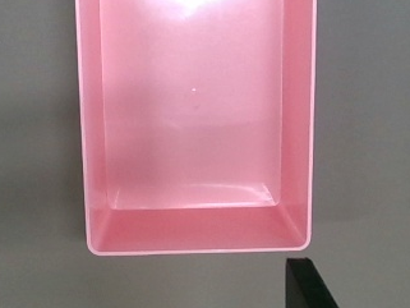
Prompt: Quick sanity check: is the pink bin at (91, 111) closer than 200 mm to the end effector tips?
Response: No.

